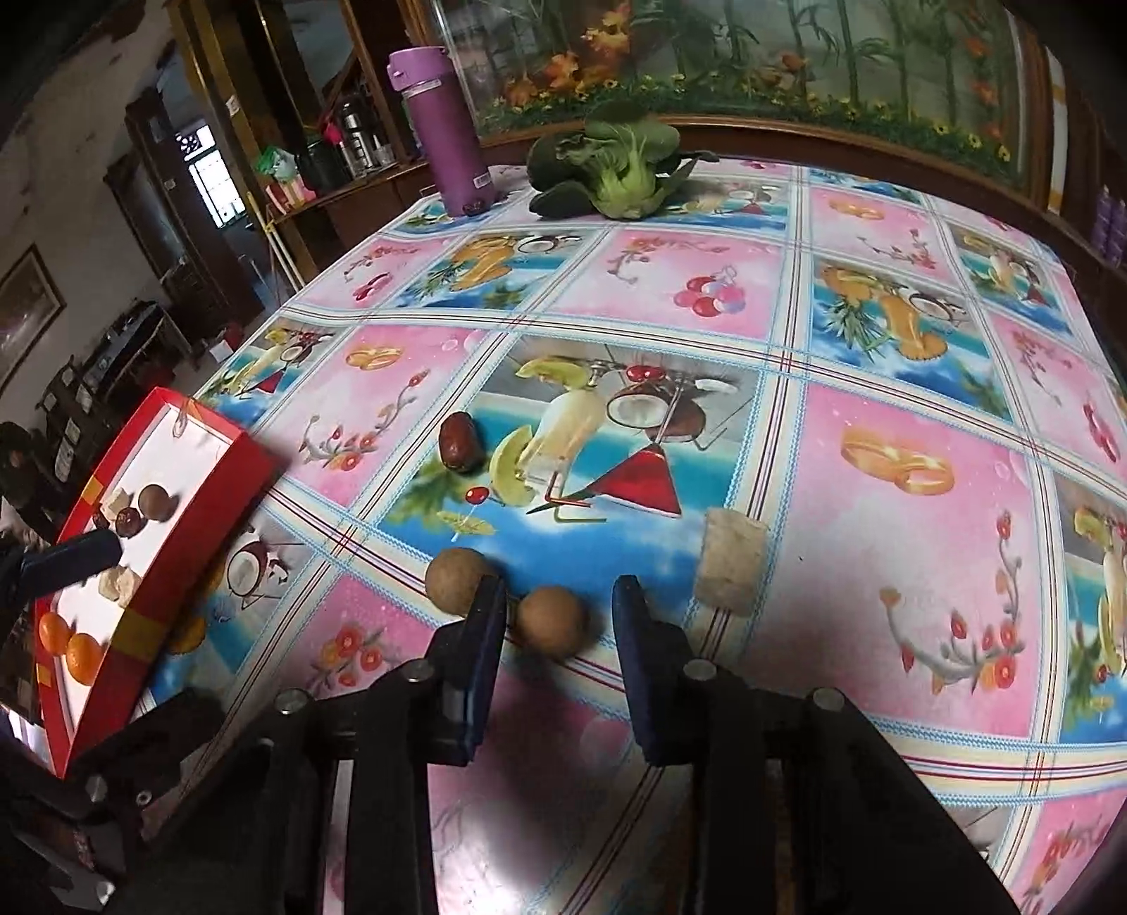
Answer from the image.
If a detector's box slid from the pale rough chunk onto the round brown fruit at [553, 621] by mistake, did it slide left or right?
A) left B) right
A
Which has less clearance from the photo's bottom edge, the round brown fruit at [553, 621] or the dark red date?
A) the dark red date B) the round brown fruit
B
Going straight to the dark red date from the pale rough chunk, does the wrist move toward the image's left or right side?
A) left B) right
A
